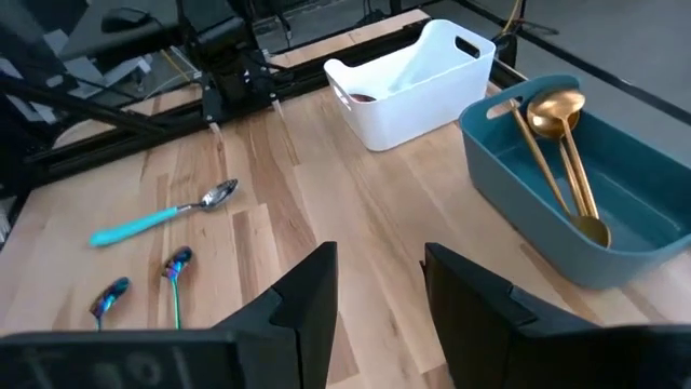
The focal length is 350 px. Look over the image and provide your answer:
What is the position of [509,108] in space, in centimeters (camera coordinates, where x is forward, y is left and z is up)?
(38.1, -17.1, 9.3)

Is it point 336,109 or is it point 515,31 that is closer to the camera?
point 336,109

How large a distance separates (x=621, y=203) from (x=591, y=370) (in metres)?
0.373

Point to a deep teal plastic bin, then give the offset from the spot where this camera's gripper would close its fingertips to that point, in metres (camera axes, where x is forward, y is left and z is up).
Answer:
[561,195], offset (0.246, -0.204, 0.017)

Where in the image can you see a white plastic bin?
(416,80)

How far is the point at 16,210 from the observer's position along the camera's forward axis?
0.525 m

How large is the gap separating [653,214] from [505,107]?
0.557 ft

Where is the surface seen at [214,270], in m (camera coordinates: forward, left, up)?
(0.379, 0.150, -0.084)

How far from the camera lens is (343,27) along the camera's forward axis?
2.820 meters

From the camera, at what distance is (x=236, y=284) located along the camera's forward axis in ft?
1.183

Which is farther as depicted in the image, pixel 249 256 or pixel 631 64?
pixel 631 64

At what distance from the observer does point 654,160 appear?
31.1cm

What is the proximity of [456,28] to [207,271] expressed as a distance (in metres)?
0.453

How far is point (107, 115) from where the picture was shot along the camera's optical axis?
1.712 feet

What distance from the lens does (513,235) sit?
0.340m

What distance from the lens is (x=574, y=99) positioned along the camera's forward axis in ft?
1.148

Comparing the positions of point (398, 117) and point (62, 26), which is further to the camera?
point (62, 26)

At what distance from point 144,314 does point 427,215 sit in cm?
31.1

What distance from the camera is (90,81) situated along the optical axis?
1568 mm
